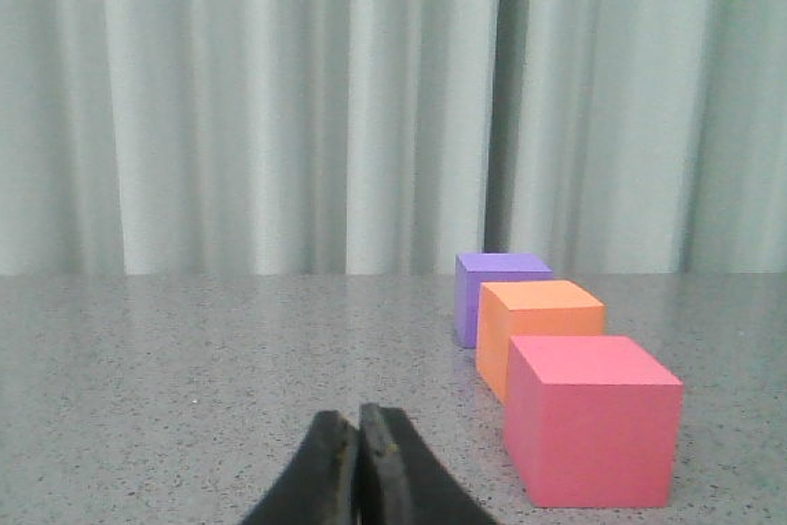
The real-world width of the red-pink cube located at (592, 407) is close to 8.1 centimeters.
Of the red-pink cube located at (592, 407) and the orange cube located at (542, 306), the camera is closer to the red-pink cube.
The distance of the red-pink cube located at (592, 407) from the purple cube located at (475, 268) is about 21.1 centimeters.
